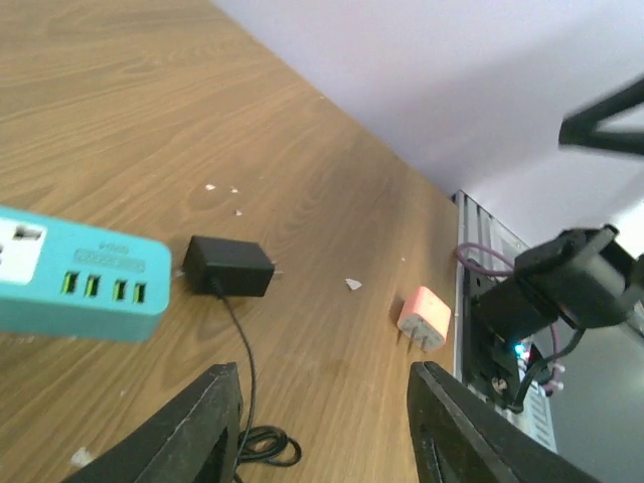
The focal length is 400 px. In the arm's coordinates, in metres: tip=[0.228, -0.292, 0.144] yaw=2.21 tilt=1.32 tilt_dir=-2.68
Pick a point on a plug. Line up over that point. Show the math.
Plug: pixel (222, 267)
Going straight down, the gripper lands: below the image
Offset right in the image ≈ -0.004 m
Offset up in the image ≈ 0.122 m
Image right, in the arm's axes = (cos(yaw), sin(yaw)) = (cos(2.21), sin(2.21)) = (-0.597, 0.803)
Image up, in the arm's axes = (-sin(yaw), cos(yaw)) = (-0.803, -0.597)
Move = offset right × image right + offset up × image up = -0.004 × (-0.597, 0.803) + 0.122 × (-0.803, -0.597) = (-0.096, -0.076) m
New position = tip + move = (0.228, -0.292) + (-0.096, -0.076) = (0.132, -0.368) m
Distance to move = √((-0.096)² + (-0.076)²) = 0.122 m
Lined up before moving (within 0.02 m)? 0.122 ≥ 0.02, so no
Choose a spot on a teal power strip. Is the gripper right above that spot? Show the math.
Teal power strip: pixel (78, 281)
Going straight down, the gripper lands: below the image
Offset right in the image ≈ -0.070 m
Offset up in the image ≈ 0.081 m
Image right, in the arm's axes = (cos(yaw), sin(yaw)) = (cos(2.21), sin(2.21)) = (-0.597, 0.803)
Image up, in the arm's axes = (-sin(yaw), cos(yaw)) = (-0.803, -0.597)
Move = offset right × image right + offset up × image up = -0.070 × (-0.597, 0.803) + 0.081 × (-0.803, -0.597) = (-0.023, -0.105) m
New position = tip + move = (0.228, -0.292) + (-0.023, -0.105) = (0.205, -0.397) m
Distance to move = √((-0.023)² + (-0.105)²) = 0.107 m
Lined up (within 0.02 m)? 0.107 ≥ 0.02, so no
